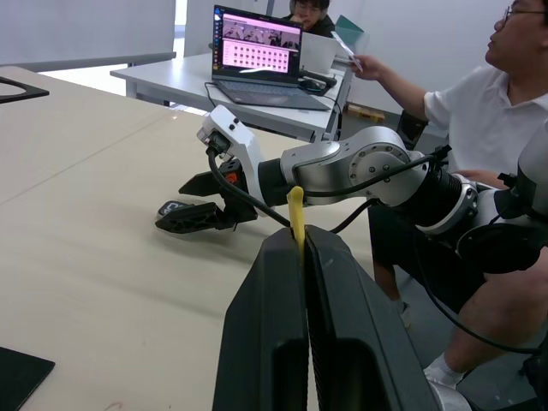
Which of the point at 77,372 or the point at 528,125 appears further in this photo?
the point at 528,125

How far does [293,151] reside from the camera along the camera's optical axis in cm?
34.2

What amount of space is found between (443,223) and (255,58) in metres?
1.053

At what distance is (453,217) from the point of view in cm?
32.1

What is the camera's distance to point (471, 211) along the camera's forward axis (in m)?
0.321

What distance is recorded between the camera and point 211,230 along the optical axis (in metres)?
0.374

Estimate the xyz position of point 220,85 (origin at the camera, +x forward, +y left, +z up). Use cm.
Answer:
(114.5, 18.2, 40.1)

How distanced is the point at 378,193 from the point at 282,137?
1.404ft

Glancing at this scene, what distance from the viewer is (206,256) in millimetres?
340

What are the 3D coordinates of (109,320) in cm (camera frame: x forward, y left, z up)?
(25.6, 12.6, -8.9)

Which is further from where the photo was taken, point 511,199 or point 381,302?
point 511,199

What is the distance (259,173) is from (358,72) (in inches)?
31.42

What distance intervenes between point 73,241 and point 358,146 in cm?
28.1

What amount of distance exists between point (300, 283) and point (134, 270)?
27.4 cm

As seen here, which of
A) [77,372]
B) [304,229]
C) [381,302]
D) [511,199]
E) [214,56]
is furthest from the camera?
[214,56]

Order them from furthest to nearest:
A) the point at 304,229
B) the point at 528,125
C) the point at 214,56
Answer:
the point at 214,56 > the point at 528,125 > the point at 304,229

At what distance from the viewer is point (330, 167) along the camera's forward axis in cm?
31.4

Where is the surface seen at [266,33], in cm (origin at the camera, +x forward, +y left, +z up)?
(117.3, 2.6, 59.1)

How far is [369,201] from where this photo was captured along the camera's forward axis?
0.347 metres

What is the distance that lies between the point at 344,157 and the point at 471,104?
2.709ft

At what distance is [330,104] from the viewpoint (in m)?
1.183

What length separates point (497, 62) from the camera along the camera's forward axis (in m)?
0.888

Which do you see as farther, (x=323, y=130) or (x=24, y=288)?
(x=323, y=130)
